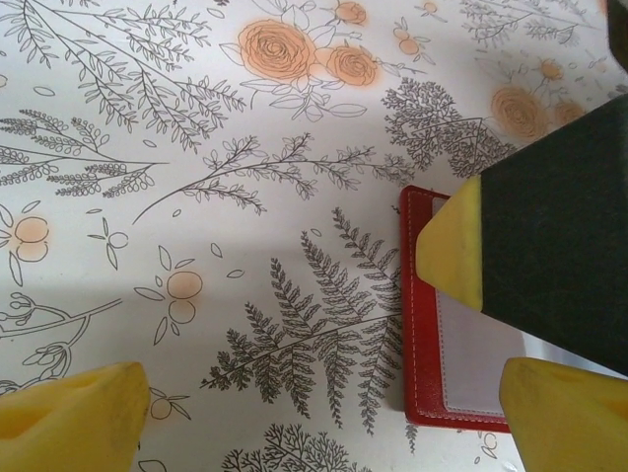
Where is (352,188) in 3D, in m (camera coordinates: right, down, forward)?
(0.018, -0.022, 0.181)

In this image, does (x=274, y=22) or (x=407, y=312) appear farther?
(x=274, y=22)

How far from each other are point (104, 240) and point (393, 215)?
123 millimetres

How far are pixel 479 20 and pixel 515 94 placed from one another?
0.195 feet

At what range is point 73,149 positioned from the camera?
154 millimetres

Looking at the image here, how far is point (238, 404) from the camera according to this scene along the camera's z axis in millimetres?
137

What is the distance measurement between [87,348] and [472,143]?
8.03 inches

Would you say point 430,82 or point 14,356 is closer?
point 14,356

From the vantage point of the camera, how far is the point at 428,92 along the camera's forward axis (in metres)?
0.21

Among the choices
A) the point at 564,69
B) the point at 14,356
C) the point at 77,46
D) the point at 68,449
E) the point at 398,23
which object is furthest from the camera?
the point at 564,69

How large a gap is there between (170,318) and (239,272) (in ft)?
0.10

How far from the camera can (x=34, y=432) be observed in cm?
6.1

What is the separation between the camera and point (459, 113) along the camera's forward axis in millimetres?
216

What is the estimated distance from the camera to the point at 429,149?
20.1cm

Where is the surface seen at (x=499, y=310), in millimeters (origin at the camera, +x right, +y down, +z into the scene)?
(44, 18, 91)

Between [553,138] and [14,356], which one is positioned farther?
[14,356]

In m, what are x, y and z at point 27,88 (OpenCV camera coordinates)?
(-0.118, -0.061, 0.158)

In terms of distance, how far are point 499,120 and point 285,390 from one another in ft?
0.62

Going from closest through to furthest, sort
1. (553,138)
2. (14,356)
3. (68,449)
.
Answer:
(68,449) < (553,138) < (14,356)

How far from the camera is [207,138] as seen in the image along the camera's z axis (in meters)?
0.17

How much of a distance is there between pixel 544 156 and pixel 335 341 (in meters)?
0.10

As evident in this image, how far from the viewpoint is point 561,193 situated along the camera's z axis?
8.4 centimetres

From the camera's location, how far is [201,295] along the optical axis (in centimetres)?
14.7
